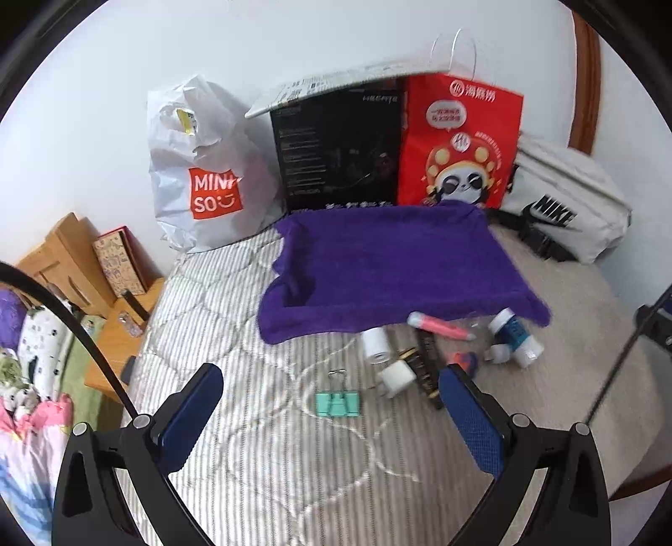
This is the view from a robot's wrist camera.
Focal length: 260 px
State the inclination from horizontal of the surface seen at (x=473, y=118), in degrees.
88°
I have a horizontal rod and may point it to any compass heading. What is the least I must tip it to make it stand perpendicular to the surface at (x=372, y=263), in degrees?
90°
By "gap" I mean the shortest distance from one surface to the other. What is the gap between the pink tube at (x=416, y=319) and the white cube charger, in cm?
5.1 centimetres
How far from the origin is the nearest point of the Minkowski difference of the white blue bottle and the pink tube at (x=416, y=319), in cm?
2.4 centimetres
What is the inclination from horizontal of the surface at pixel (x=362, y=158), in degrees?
90°
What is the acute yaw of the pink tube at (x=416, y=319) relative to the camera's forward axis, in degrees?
69°
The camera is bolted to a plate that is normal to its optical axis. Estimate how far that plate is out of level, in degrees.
45°
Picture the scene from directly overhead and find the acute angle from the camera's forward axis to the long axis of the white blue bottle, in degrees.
27°
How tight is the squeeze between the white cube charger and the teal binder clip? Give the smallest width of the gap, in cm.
2.4 centimetres
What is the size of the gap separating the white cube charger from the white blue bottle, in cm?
12.4 centimetres
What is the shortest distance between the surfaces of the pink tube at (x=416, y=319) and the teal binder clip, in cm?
9.1 centimetres
